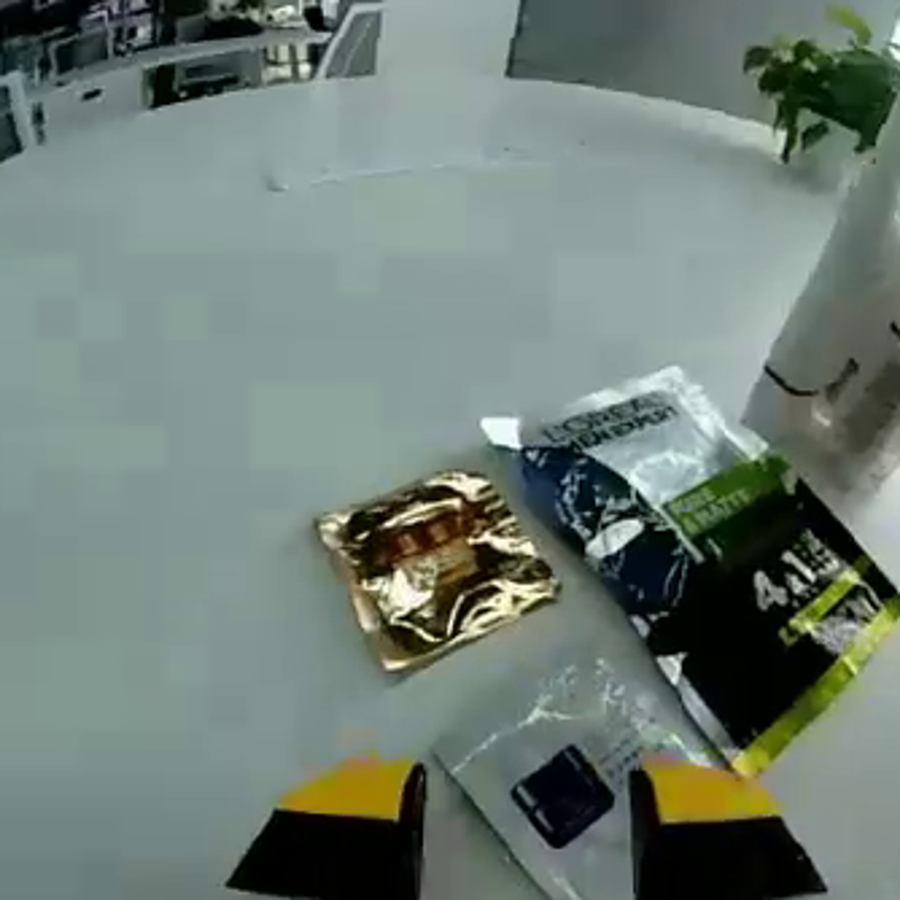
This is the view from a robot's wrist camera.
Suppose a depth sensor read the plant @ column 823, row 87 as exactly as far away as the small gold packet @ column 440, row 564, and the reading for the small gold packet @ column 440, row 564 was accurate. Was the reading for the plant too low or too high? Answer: too low
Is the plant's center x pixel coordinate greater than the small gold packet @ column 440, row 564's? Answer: yes
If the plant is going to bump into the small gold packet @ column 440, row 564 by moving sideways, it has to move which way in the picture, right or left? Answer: left
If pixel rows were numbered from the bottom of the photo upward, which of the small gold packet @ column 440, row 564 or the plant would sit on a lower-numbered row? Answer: the small gold packet
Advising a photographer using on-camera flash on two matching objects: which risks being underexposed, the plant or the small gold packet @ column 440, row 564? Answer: the plant
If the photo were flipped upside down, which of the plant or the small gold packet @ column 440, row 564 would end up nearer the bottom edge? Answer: the plant
